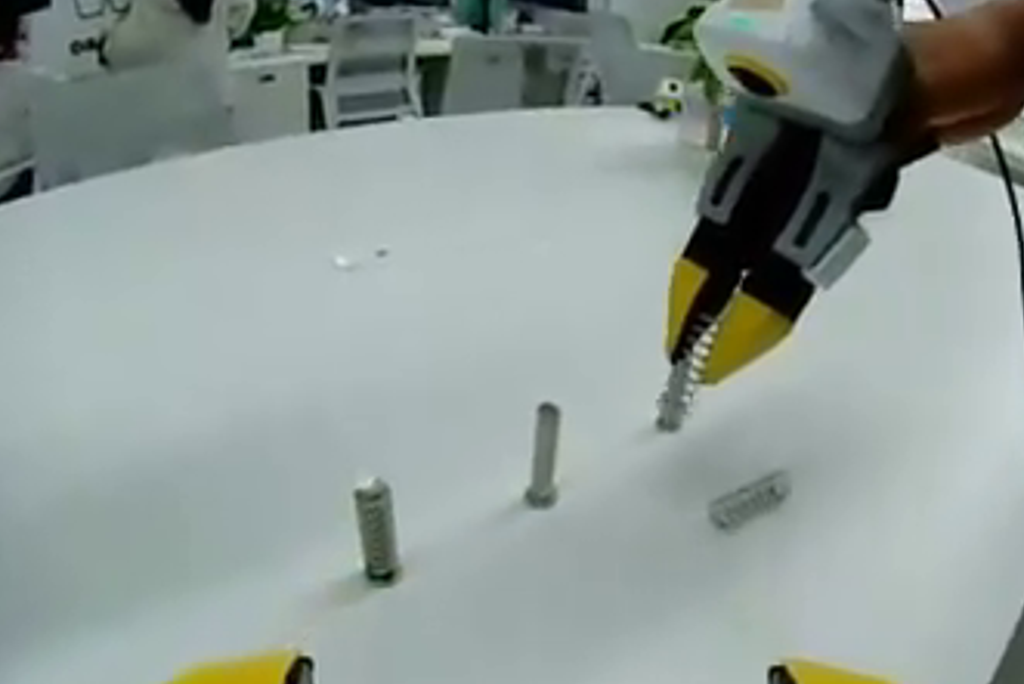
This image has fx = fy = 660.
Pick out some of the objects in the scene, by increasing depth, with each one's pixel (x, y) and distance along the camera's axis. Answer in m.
metal bolt: [542, 487]; 0.330 m
white office chair: [81, 128]; 0.924 m
white office chair: [484, 72]; 1.859 m
white office chair: [626, 72]; 1.972 m
white office chair: [270, 100]; 2.562 m
white office chair: [372, 66]; 2.818 m

